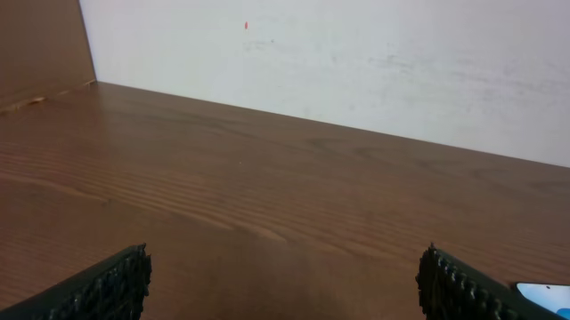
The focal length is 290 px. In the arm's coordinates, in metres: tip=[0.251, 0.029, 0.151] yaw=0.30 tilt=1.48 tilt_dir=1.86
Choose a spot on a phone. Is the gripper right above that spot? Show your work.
Phone: at (549, 296)
Spot straight below the gripper: below the image
Offset right in the image ≈ 0.284 m
Offset up in the image ≈ 0.113 m
Image right, in the arm's axes = (cos(yaw), sin(yaw)) = (cos(0.30), sin(0.30)) = (0.955, 0.296)
Image up, in the arm's axes = (-sin(yaw), cos(yaw)) = (-0.296, 0.955)
Move = offset right × image right + offset up × image up = 0.284 × (0.955, 0.296) + 0.113 × (-0.296, 0.955) = (0.238, 0.192) m
Goal = tip + move = (0.251, 0.029) + (0.238, 0.192) = (0.489, 0.221) m
Distance to move = √(0.238² + 0.192²) = 0.306 m
Lined up (within 0.02 m)? 0.306 ≥ 0.02, so no
